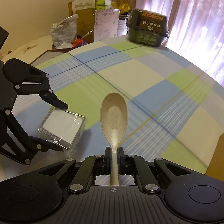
Q1. What's the distance to the tabletop near [148, 77] from the camera position (inches)?
A1. approx. 15.3 inches

Q2. What's the distance to point [176, 89] from the camera position (inches)?
A2. approx. 14.5 inches

Q3. What's the distance to point [156, 58] from the camera position (inches)?
A3. approx. 18.9 inches

Q4. What's the distance to point [133, 75] from the camera position (inches)?
A4. approx. 15.1 inches

Q5. What's the distance to point [119, 18] from the camera position (inches)?
A5. approx. 44.8 inches

Q6. What's the distance to point [142, 96] from the camera position (inches)?
A6. approx. 13.1 inches

Q7. How far apart, point to point, are the tabletop near [148, 77] and point [176, 89] (inches)?
A7. approx. 3.7 inches

Q8. Distance of point [98, 54] from the lens (inches)?
A8. approx. 18.0 inches

